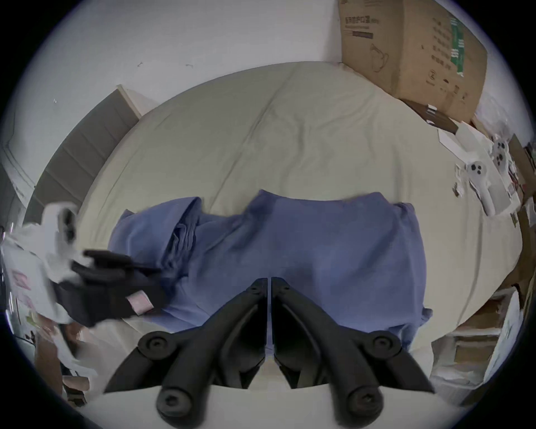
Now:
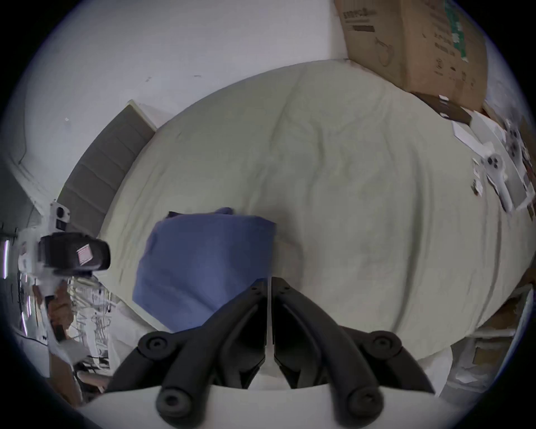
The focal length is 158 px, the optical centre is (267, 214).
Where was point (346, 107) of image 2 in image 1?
[331, 106]
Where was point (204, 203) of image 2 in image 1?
[176, 190]
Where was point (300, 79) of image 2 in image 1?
[289, 77]
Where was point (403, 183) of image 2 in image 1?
[383, 181]
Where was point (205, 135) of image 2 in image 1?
[187, 124]
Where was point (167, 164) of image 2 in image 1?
[146, 151]
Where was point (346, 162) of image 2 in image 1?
[325, 157]
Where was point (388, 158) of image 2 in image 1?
[369, 156]
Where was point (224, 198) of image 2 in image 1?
[197, 186]
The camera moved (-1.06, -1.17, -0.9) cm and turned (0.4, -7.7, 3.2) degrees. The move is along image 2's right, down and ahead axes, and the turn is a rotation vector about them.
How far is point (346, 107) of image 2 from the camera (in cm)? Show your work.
Same point in image 1: (331, 106)
Lens distortion: too large to triangulate
Depth by eye ≈ 28.2 cm
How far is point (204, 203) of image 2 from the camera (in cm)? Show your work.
Same point in image 1: (176, 190)
Lens distortion: too large to triangulate
Depth by eye ≈ 27.8 cm
